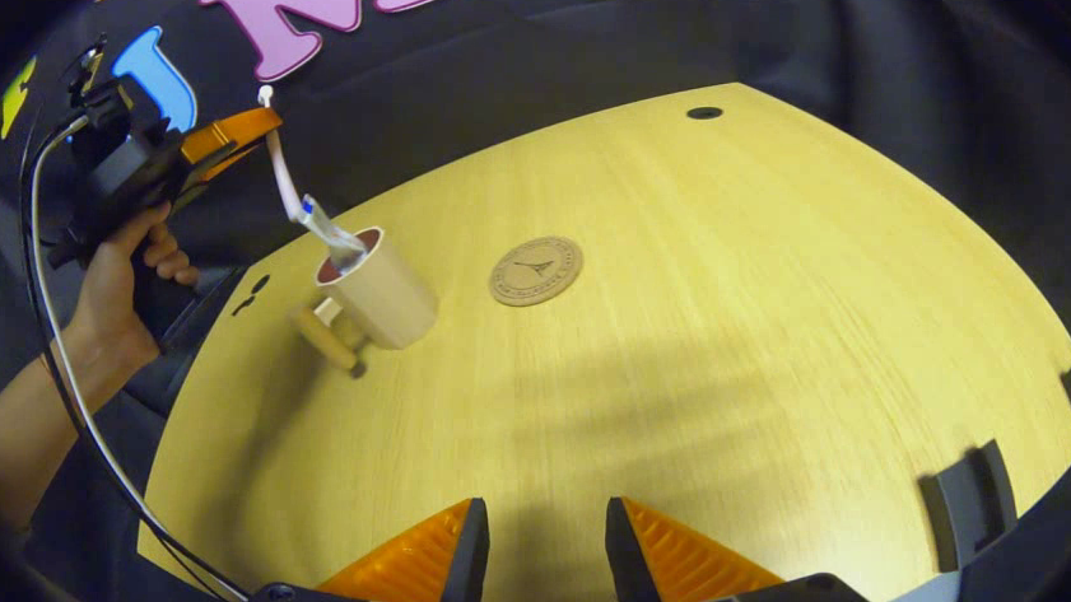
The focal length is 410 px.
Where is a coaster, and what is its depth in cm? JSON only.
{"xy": [538, 270], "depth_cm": 36.6}
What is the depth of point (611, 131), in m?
0.522
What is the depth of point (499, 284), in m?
0.374
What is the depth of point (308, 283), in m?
0.561
